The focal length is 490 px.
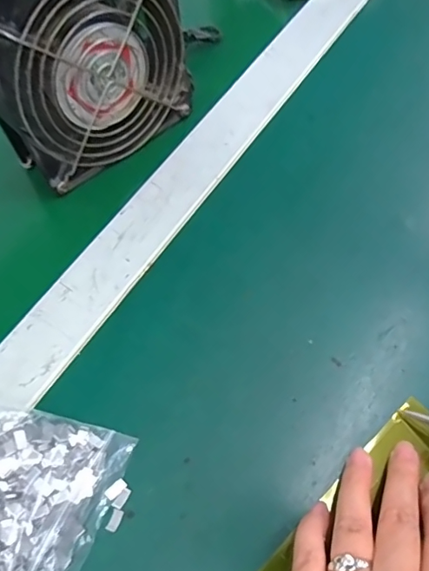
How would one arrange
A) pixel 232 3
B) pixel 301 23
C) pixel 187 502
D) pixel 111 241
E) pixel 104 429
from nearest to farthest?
pixel 187 502 → pixel 104 429 → pixel 111 241 → pixel 301 23 → pixel 232 3

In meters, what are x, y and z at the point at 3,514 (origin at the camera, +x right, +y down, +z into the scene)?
(-0.101, 0.111, 0.233)

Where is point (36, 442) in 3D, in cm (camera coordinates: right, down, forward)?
(-9.1, 8.2, 25.3)

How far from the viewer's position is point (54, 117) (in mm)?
323

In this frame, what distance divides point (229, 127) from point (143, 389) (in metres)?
0.200

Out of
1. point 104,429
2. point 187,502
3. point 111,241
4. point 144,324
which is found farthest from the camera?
point 111,241

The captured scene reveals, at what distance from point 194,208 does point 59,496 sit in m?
0.194

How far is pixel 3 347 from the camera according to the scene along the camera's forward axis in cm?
29.3

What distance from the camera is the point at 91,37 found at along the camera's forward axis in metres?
0.312

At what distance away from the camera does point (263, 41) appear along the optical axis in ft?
1.548

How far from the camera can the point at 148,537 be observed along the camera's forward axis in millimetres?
228

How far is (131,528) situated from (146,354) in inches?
3.74

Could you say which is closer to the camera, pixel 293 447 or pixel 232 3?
pixel 293 447

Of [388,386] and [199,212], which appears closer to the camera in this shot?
[388,386]

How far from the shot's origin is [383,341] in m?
0.276

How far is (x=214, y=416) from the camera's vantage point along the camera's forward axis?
26.0 centimetres

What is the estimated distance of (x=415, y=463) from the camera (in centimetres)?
22.5

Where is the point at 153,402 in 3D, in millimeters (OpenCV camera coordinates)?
(-33, 65, 268)

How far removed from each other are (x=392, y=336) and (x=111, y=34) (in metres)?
0.236

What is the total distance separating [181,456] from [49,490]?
66 mm

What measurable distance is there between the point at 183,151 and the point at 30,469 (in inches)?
9.03

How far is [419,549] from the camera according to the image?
186mm

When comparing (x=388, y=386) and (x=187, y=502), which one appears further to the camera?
(x=388, y=386)
